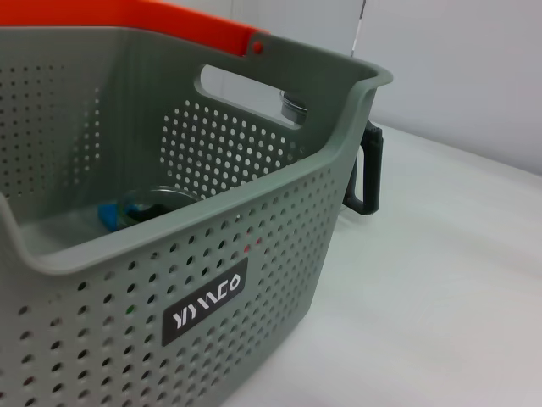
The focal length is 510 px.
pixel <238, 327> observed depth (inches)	11
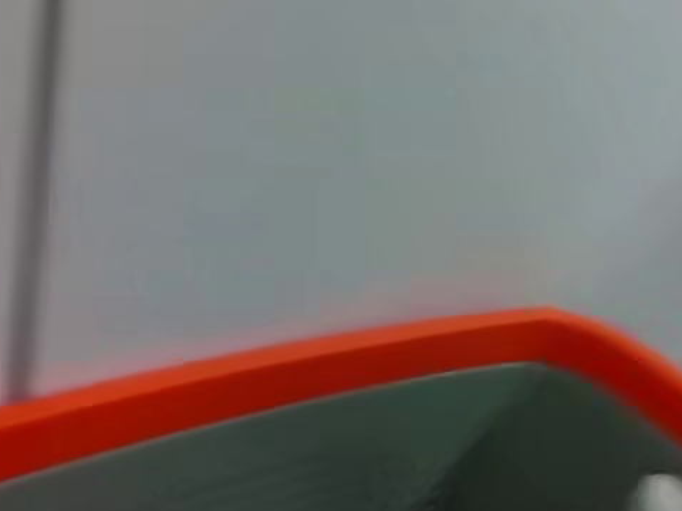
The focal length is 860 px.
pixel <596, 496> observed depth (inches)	15
